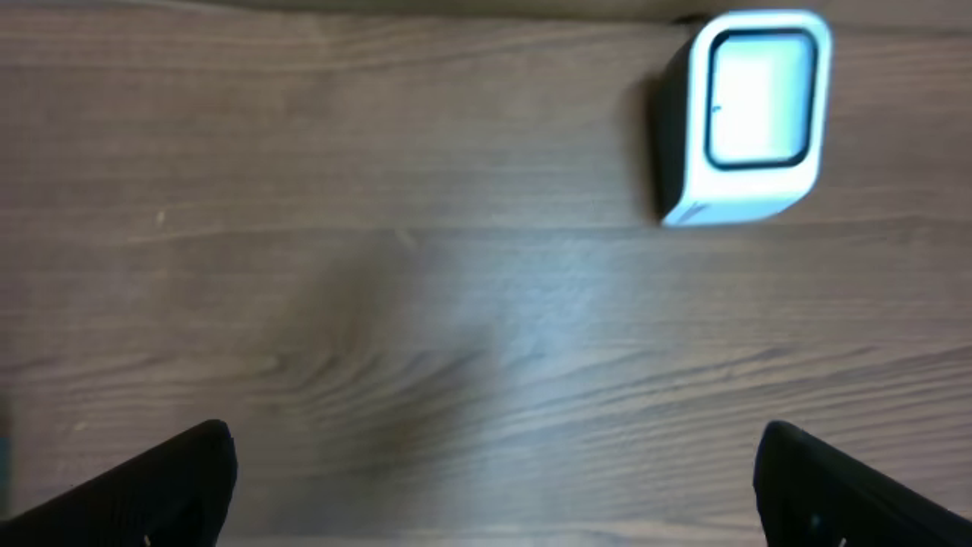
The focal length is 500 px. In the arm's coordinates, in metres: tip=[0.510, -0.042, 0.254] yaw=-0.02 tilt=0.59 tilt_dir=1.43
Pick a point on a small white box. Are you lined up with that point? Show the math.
Small white box: at (740, 98)
Spot straight below the gripper: (454, 368)
Error right in the image ≈ 0.171 m
Error up in the image ≈ 0.171 m
Image right, in the arm's axes = (cos(yaw), sin(yaw)) = (cos(-0.02), sin(-0.02)) = (1.000, -0.020)
Image up, in the arm's axes = (-sin(yaw), cos(yaw)) = (0.020, 1.000)
Move = error right · image right + error up · image up = 0.171 · (1.000, -0.020) + 0.171 · (0.020, 1.000) = (0.174, 0.168) m
New position = tip + move = (0.510, -0.042) + (0.174, 0.168) = (0.684, 0.126) m
Length of the move = √(0.174² + 0.168²) = 0.242 m
Lined up (within 0.02 m)? 0.242 ≥ 0.02, so no
